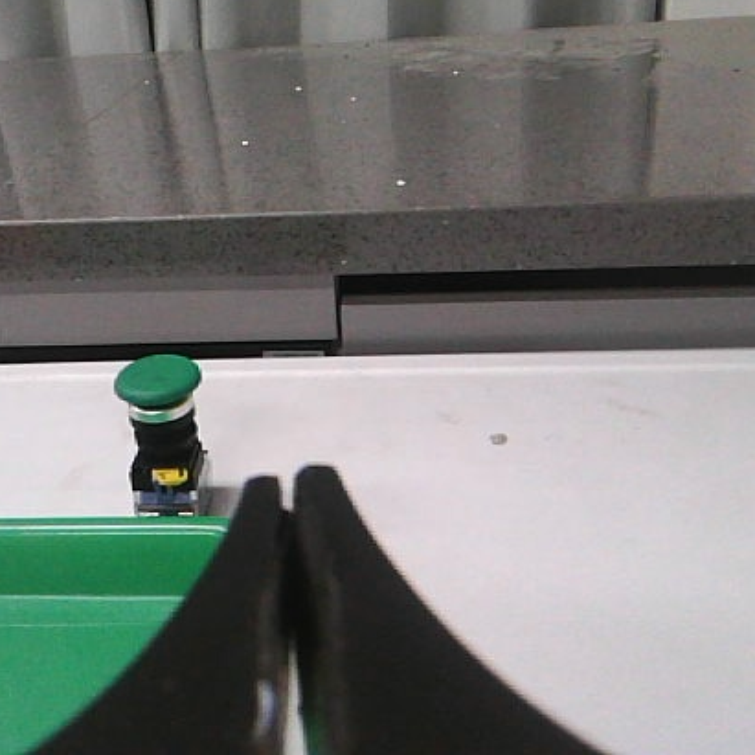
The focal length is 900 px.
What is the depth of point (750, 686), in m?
0.323
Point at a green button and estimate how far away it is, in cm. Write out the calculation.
Location: (160, 379)
Edges: (116, 382), (199, 382)
Size in the image = 199 - 116 = 83 px
Physical size ~ 3.6 cm
Distance = focal length * physical size / size in the image = 900 * 3.6 / 83 = 39.0 cm
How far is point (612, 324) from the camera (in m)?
0.546
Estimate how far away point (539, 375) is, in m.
0.526
